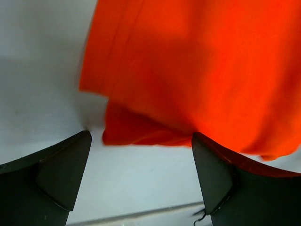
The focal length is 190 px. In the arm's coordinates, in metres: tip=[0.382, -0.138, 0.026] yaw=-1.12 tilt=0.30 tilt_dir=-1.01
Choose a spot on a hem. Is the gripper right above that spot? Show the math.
Hem: at (141, 134)
Going straight down, the gripper lands at: (140, 134)
Gap right in the image ≈ 0.001 m
Gap up in the image ≈ 0.000 m
Image right, in the arm's axes = (cos(yaw), sin(yaw)) = (cos(-1.12), sin(-1.12)) = (0.436, -0.900)
Image up, in the arm's axes = (-sin(yaw), cos(yaw)) = (0.900, 0.436)
Move = gap right × image right + gap up × image up = 0.001 × (0.436, -0.900) + 0.000 × (0.900, 0.436) = (0.000, -0.001) m
New position = tip + move = (0.382, -0.138) + (0.000, -0.001) = (0.382, -0.139) m
Length of the move = √(0.000² + (-0.001)²) = 0.001 m
Lined up (within 0.02 m)? 0.001 < 0.02, so yes
